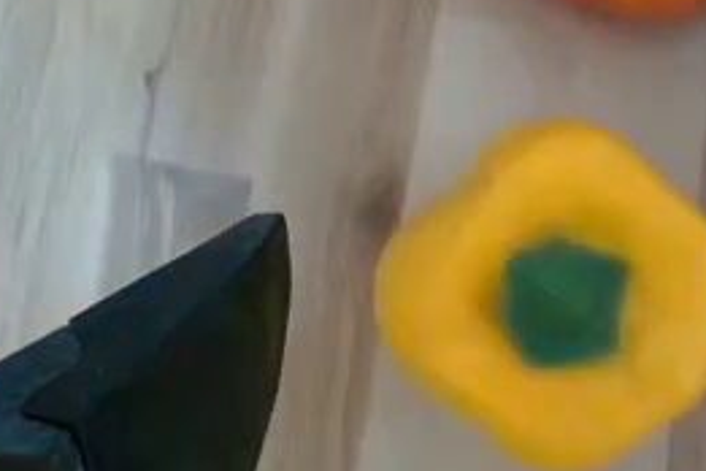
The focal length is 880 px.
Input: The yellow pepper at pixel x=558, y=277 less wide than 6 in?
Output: Yes
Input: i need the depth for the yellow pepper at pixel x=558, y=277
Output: 180 mm
